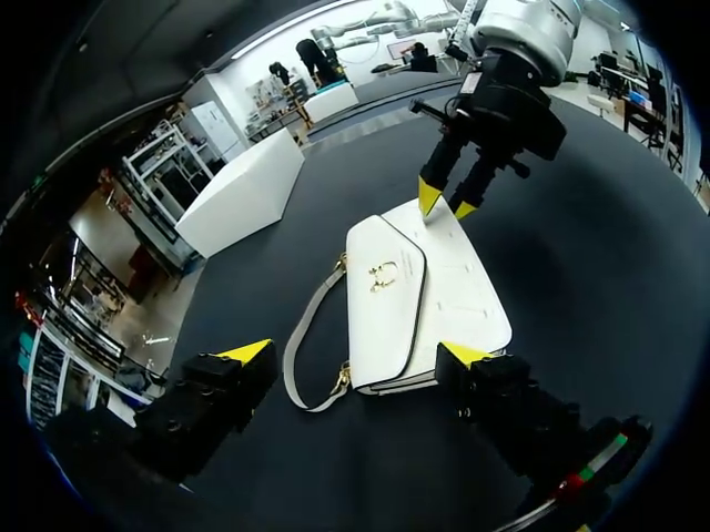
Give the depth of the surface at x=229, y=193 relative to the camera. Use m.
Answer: around 0.475 m
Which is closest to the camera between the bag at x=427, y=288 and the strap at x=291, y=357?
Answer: the bag
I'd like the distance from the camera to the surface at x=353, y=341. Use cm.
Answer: around 20.8 cm
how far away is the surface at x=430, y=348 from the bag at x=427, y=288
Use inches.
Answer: around 2.2 in
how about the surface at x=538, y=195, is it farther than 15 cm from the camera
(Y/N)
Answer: Y
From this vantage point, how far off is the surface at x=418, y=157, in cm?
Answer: around 47.0 cm
